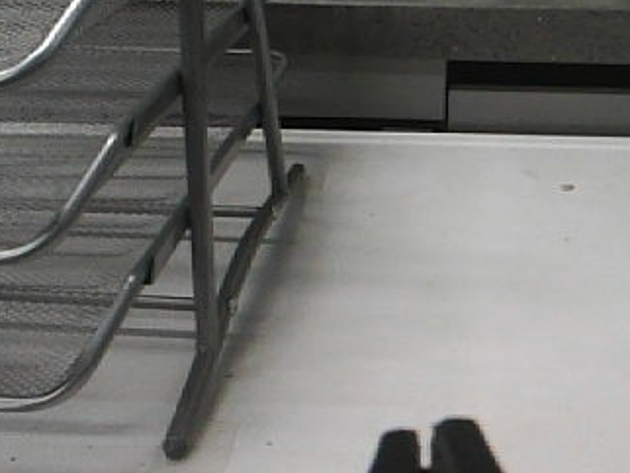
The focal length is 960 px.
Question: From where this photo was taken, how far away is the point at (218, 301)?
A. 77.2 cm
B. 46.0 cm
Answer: B

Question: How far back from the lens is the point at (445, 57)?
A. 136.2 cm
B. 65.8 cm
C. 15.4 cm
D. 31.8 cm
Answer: B

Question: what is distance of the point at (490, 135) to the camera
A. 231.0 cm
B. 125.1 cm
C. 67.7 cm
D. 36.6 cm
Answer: C

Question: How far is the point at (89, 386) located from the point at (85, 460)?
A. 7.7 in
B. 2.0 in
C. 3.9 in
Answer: B

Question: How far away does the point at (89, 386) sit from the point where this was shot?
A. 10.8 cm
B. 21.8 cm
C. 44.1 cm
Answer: C

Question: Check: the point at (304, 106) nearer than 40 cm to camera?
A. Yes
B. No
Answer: B

